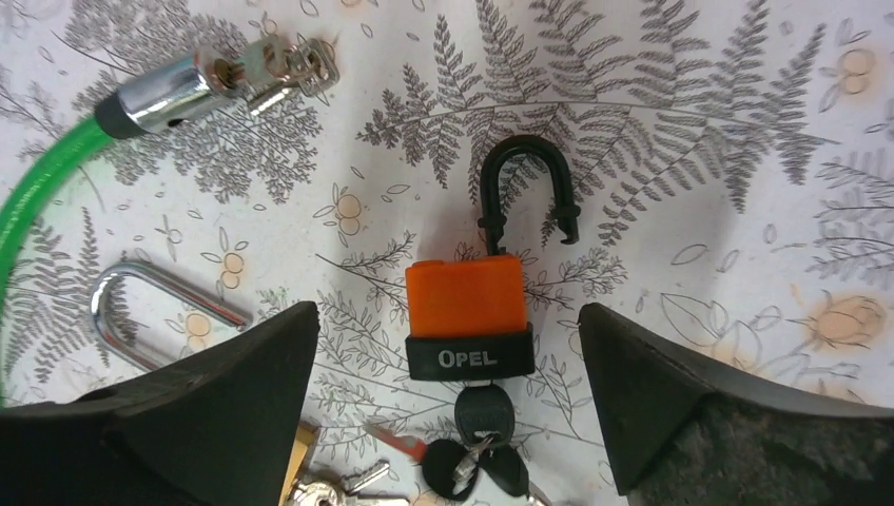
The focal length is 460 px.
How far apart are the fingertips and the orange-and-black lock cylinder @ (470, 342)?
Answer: 0.6 in
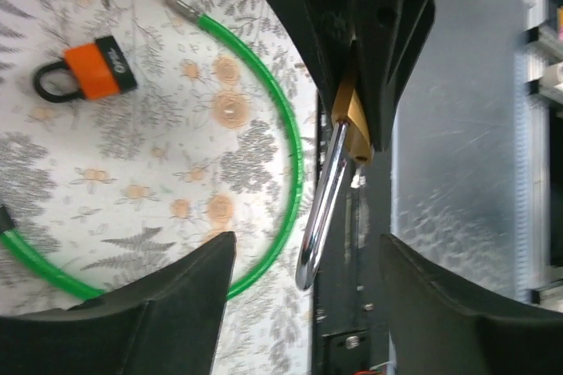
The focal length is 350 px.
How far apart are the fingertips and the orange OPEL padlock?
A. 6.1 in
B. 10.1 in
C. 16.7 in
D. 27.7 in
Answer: B.
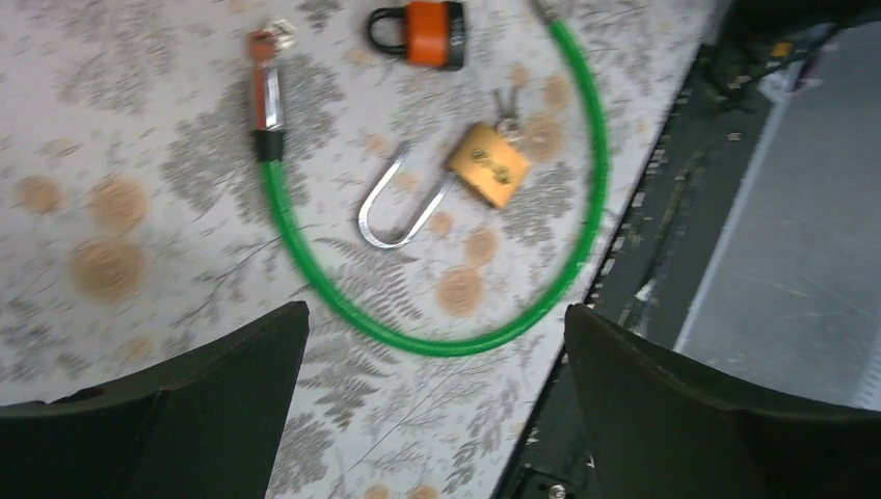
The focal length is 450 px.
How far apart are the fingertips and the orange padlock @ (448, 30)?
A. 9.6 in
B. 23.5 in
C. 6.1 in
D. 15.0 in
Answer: A.
